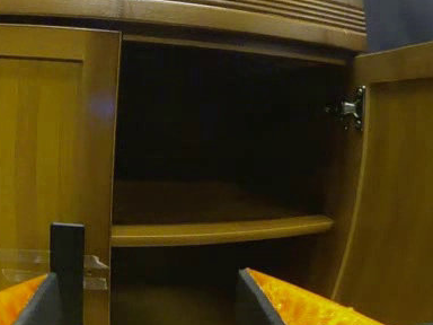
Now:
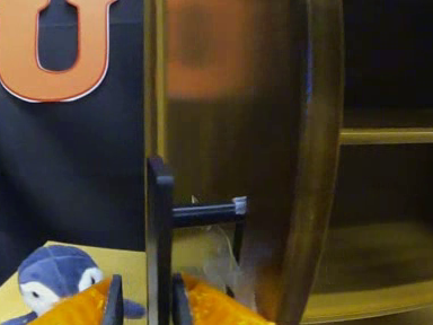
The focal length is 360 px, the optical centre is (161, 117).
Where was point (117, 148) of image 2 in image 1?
out of view
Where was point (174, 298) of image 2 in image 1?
on the gripper
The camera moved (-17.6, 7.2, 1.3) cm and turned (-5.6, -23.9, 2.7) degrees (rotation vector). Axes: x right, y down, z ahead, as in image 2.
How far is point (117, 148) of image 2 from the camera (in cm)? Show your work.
In image 1: out of view, so can't triangulate
Estimated depth: about 78.6 cm
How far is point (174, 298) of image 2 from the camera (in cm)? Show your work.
In image 1: it moves with the camera, so can't triangulate
Estimated depth: about 11.8 cm
